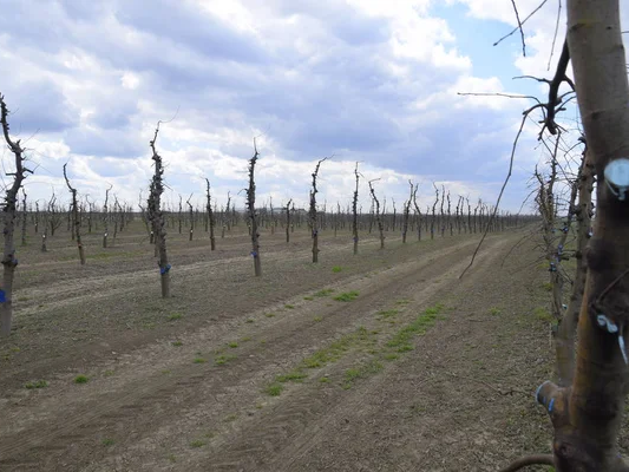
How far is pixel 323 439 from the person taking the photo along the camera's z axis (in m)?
5.15

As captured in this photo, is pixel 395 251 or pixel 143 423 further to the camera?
pixel 395 251

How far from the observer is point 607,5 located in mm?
1086

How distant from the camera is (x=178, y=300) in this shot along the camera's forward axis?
531 inches

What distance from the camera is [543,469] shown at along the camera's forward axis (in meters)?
4.31

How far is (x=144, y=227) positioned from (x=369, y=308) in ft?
187

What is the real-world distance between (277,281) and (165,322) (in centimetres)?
689

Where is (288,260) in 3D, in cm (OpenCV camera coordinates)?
(-165, 155, 2643)

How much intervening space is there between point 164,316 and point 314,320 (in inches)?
161

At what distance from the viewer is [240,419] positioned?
226 inches

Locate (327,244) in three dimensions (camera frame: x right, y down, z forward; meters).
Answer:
(1.28, 0.88, 40.65)

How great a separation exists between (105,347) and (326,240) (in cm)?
3821

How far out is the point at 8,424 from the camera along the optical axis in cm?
570

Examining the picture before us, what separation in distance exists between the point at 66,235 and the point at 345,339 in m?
48.7

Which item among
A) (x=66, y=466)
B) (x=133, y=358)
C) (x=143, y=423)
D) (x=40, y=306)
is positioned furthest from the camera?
(x=40, y=306)

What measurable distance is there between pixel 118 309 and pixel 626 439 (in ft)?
39.1

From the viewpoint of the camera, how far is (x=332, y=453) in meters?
4.83

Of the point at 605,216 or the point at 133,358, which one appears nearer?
the point at 605,216

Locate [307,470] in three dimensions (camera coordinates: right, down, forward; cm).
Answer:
(-8, 257, 455)

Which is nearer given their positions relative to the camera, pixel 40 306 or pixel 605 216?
pixel 605 216

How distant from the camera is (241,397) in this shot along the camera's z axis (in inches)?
255

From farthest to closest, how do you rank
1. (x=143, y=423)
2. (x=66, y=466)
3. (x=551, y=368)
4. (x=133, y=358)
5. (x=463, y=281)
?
(x=463, y=281) → (x=133, y=358) → (x=551, y=368) → (x=143, y=423) → (x=66, y=466)

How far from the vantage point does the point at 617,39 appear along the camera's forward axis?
1086 millimetres
